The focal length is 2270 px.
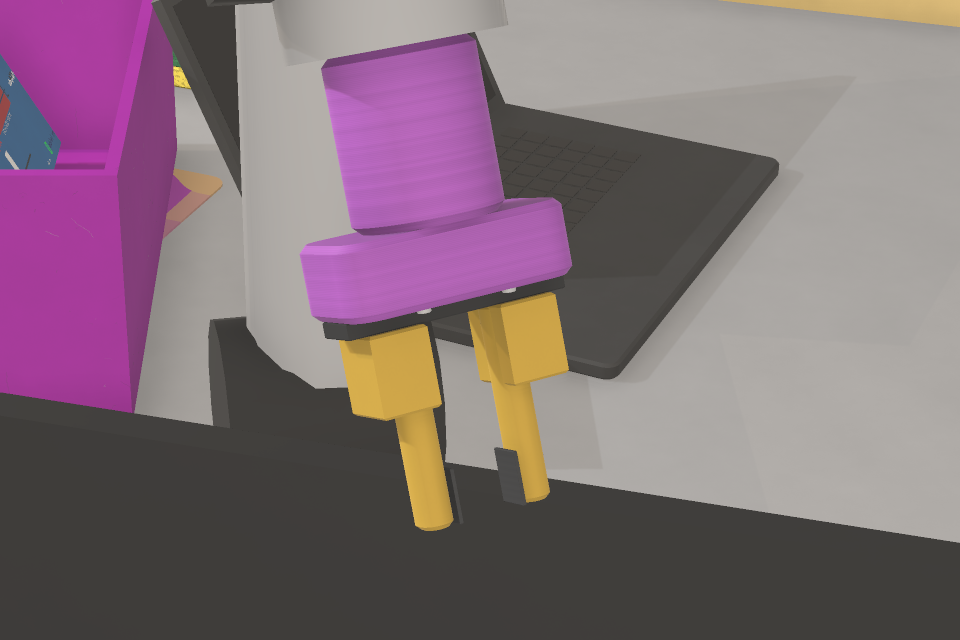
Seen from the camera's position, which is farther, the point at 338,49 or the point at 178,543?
the point at 178,543

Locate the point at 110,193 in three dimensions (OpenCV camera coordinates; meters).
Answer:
(-0.217, -0.074, 1.332)

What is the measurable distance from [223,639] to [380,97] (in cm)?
43.3

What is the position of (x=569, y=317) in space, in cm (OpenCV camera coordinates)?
(6.0, -0.2, 151.7)

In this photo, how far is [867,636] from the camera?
1033 mm

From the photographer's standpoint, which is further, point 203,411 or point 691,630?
point 203,411

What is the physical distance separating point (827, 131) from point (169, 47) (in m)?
0.526

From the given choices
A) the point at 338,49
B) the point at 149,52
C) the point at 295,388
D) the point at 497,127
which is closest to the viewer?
the point at 338,49

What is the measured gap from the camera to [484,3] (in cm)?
77.9

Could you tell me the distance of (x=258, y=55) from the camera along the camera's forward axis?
110.3cm

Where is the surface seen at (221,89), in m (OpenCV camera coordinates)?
(-0.172, -0.154, 1.517)

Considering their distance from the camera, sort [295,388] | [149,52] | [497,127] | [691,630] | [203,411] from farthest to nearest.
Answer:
[497,127] > [149,52] > [203,411] > [295,388] > [691,630]

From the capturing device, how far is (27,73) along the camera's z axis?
171.3cm

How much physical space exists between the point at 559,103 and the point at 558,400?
1.525ft

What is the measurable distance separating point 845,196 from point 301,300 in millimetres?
673

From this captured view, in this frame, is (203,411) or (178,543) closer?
(178,543)

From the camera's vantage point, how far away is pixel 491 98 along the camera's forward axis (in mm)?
1806

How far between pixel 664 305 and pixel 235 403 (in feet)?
1.474

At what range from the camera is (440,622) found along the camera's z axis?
3.578 ft

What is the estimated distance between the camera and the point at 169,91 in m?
1.690

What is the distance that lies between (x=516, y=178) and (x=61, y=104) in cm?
35.1

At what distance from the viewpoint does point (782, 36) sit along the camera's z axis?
1988 mm

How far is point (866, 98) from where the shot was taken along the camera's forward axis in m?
1.874
